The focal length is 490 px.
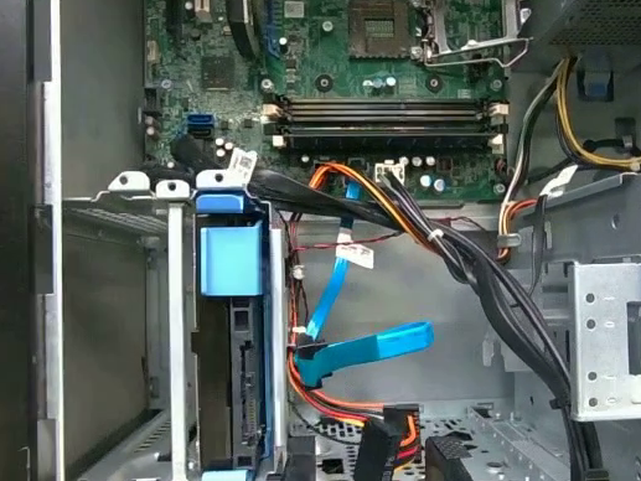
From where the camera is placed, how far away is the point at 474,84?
33.9 centimetres

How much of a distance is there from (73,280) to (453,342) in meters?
0.243

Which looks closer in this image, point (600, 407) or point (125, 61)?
point (600, 407)

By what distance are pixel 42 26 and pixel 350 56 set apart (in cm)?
20.2

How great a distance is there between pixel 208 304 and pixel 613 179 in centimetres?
17.6

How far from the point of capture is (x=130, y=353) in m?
0.302

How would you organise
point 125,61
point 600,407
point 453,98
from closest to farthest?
point 600,407, point 125,61, point 453,98

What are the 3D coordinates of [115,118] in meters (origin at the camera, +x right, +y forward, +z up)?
(-0.115, 0.285, 0.068)

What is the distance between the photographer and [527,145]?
332 millimetres

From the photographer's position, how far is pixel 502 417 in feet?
1.079

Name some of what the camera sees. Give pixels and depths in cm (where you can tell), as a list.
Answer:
- cage [110, 339]: 27.4 cm
- loose blue flat cable [363, 348]
- disk [236, 388]: 19.0 cm
- black connector [382, 455]: 16.5 cm

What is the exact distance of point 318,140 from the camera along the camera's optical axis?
31.1 centimetres

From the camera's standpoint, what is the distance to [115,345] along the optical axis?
0.914 ft

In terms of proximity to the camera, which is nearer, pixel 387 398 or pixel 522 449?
pixel 522 449

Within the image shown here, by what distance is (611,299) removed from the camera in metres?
0.183

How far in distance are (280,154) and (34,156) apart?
17.5 cm

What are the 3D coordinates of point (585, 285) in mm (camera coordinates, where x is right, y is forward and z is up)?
(102, 183, -17)

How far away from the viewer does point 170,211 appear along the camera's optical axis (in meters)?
0.194
